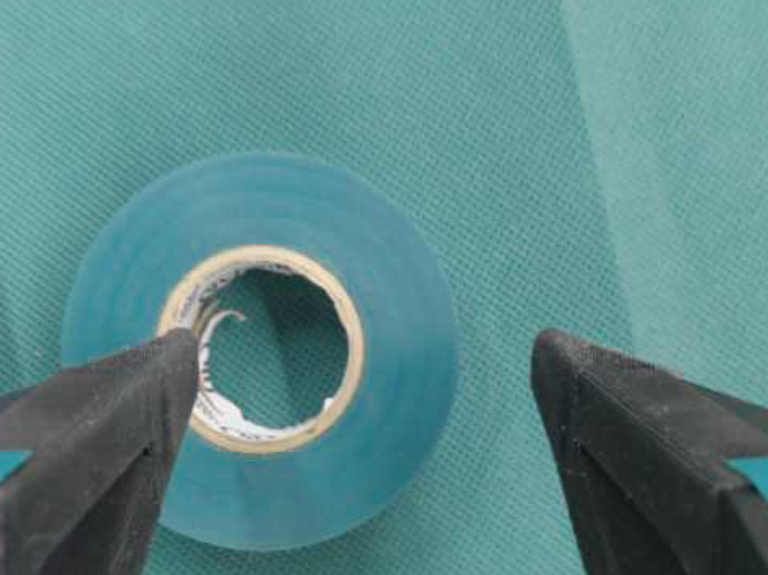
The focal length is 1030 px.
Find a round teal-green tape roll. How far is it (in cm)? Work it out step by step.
Pixel: (258, 488)
Edge pixels: (167, 176), (374, 513)
Span in pixels = √((374 − 167)² + (513 − 176)²) = 395 px
Physical span ≈ 7.0 cm
Distance from the camera = focal length × physical span / span in pixels = 1030 × 7.0 / 395 = 18.3 cm
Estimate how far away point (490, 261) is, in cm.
19.7
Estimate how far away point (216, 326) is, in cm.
19.9
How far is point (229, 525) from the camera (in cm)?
18.1
